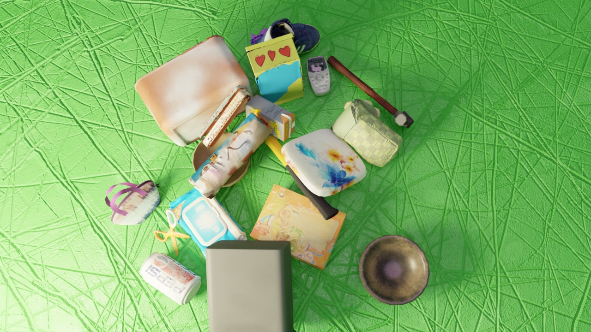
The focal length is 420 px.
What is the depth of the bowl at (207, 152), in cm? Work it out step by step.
Opposite edges: (200, 142), (230, 186)
True size across the line of sight: about 14.1 cm
Size in the image = sqrt((230 - 200)^2 + (186 - 142)^2) = 53 px
Depth = focal length * true size / size in the image = 420 * 14.1 / 53 = 111.7 cm
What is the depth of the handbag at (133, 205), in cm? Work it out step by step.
Opposite edges: (105, 201), (160, 201)
True size across the line of sight: about 13.7 cm
Size in the image = 160 - 105 = 55 px
Depth = focal length * true size / size in the image = 420 * 13.7 / 55 = 104.6 cm
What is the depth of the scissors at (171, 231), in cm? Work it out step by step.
Opposite edges: (153, 232), (178, 253)
True size across the line of sight: about 8.1 cm
Size in the image = sqrt((178 - 153)^2 + (253 - 232)^2) = 33 px
Depth = focal length * true size / size in the image = 420 * 8.1 / 33 = 103.1 cm
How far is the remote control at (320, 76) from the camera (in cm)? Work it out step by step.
Opposite edges: (315, 56), (321, 96)
True size across the line of sight: about 11.1 cm
Size in the image = sqrt((321 - 315)^2 + (96 - 56)^2) = 40 px
Depth = focal length * true size / size in the image = 420 * 11.1 / 40 = 116.5 cm
